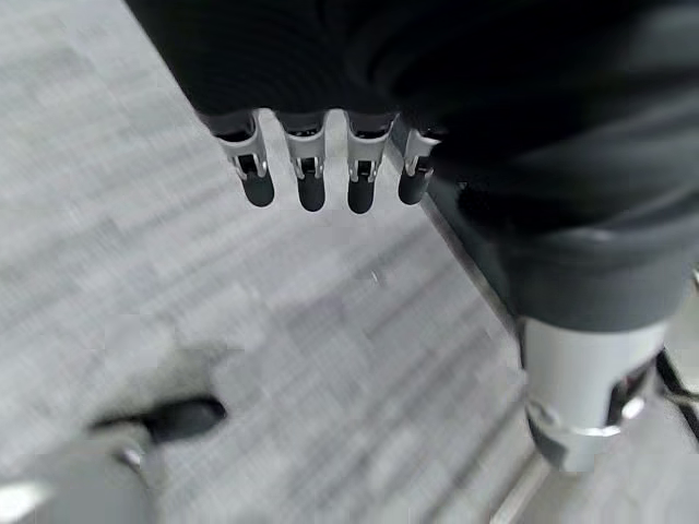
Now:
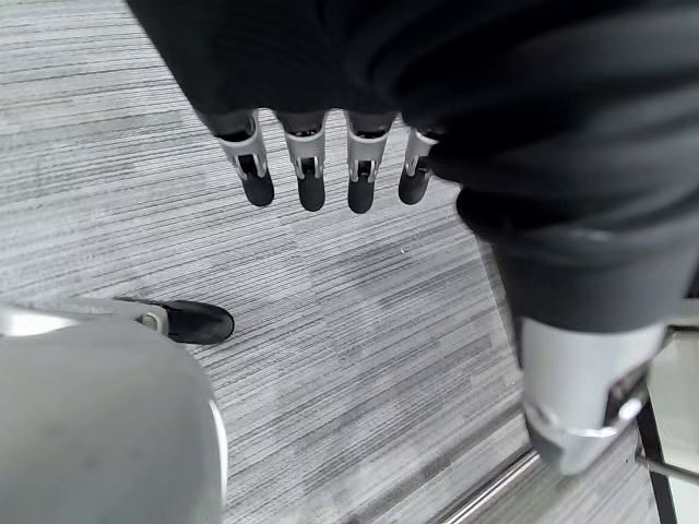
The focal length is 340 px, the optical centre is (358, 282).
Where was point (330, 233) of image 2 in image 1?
[297, 282]
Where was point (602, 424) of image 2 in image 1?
on the gripper
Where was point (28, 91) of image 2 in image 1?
out of view
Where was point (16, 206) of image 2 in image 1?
out of view
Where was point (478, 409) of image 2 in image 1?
[495, 406]
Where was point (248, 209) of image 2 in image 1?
[206, 285]
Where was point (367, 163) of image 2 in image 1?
on the gripper
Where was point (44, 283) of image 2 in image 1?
[19, 431]
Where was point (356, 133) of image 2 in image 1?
on the gripper
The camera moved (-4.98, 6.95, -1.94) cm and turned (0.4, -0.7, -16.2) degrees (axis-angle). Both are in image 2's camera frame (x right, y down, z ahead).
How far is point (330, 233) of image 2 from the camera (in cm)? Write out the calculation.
Match in image 1: (297, 282)
Lens distortion: small
Without the rotation = (297, 282) rotated by (-0.4, 0.7, 16.2) degrees = (303, 268)
Disparity in y = 268 − 233 = 35 px
Pixels from centre = 268 − 282 = -14 px
Depth = (focal length × move down − pixels from centre × move ahead) / disparity = (340 × 6.95 − (-14) × (-1.94)) / 35 = (2363 − 27.16) / 35 = 2335.84 / 35 = 66.7 cm
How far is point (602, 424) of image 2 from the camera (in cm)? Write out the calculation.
Match in image 1: it moves with the camera, so can't triangulate
Depth by eye ≈ 6.9 cm
